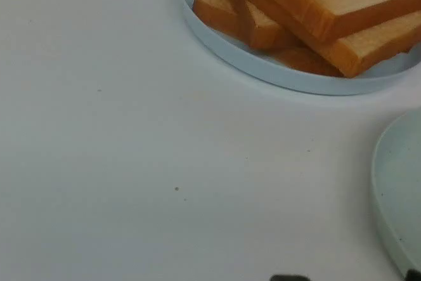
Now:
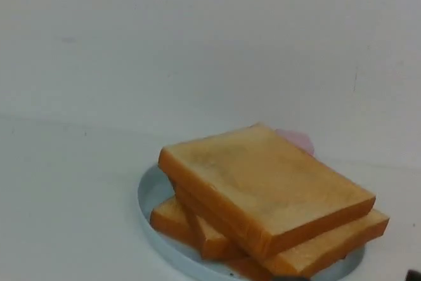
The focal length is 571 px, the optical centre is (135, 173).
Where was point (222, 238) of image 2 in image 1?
[275, 25]
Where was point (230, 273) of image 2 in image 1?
[279, 66]
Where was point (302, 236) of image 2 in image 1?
[367, 20]
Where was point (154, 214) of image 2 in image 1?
[197, 2]
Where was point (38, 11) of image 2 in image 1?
out of view
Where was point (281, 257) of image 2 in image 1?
[341, 42]
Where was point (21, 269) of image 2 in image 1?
[54, 57]
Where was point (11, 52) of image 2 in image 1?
out of view
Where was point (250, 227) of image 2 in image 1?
[310, 8]
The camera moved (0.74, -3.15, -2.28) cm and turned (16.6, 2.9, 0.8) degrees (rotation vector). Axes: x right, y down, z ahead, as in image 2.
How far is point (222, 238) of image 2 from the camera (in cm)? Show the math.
Same point in image 1: (275, 25)
Lens distortion: small
Corrected for the turn = (275, 25) rotated by (-16.6, -2.9, -0.8) degrees = (240, 193)
Disparity in y = 193 − 238 = -45 px
Pixels from centre = 193 − 173 = 20 px
Depth = (focal length × move down − pixels from centre × move ahead) / disparity = (571 × (-3.15) − 20 × (-2.28)) / (-45) = (-1798.65 − (-45.6)) / (-45) = -1753.05 / (-45) = 39.0 cm
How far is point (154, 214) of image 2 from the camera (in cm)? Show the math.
Same point in image 1: (197, 2)
Lens distortion: small
Corrected for the turn = (197, 2) rotated by (-16.6, -2.9, -0.8) degrees = (165, 172)
Disparity in y = 172 − 214 = -42 px
Pixels from centre = 172 − 173 = -1 px
Depth = (focal length × move down − pixels from centre × move ahead) / disparity = (571 × (-3.15) − (-1) × (-2.28)) / (-42) = (-1798.65 − 2.28) / (-42) = -1800.93 / (-42) = 42.9 cm
